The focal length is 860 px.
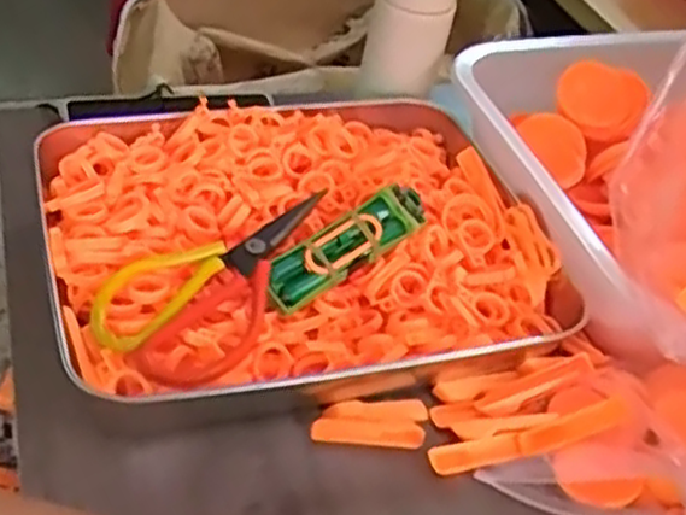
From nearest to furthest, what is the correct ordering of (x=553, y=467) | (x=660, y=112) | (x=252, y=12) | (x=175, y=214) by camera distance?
1. (x=660, y=112)
2. (x=553, y=467)
3. (x=175, y=214)
4. (x=252, y=12)

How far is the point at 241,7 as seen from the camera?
42.68 inches

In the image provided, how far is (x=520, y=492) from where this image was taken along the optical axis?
47.7cm

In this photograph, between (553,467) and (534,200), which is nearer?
(553,467)

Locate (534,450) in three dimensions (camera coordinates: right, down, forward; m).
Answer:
(0.105, 0.106, 0.485)

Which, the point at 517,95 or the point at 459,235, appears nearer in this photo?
the point at 459,235

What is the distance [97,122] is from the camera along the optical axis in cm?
58.3

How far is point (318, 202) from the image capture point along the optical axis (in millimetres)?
548

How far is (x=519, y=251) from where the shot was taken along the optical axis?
55.6cm

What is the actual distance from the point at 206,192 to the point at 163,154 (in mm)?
47

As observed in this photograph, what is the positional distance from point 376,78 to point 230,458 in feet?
1.072

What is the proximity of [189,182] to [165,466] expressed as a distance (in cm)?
18.2

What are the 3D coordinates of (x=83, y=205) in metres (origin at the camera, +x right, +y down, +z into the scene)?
(-0.161, -0.032, 0.528)

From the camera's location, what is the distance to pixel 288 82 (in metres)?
0.785

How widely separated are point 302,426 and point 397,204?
14.4 cm

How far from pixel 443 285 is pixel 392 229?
4.6cm

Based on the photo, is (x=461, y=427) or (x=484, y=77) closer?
(x=461, y=427)

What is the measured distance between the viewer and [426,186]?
582 mm

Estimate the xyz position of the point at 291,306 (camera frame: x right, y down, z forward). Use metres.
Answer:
(-0.030, 0.028, 0.498)

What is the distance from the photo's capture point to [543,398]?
50.1 cm

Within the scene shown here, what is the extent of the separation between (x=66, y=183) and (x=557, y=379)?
0.328m

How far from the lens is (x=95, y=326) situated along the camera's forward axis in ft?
1.483

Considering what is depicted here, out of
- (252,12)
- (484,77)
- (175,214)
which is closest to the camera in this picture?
(175,214)
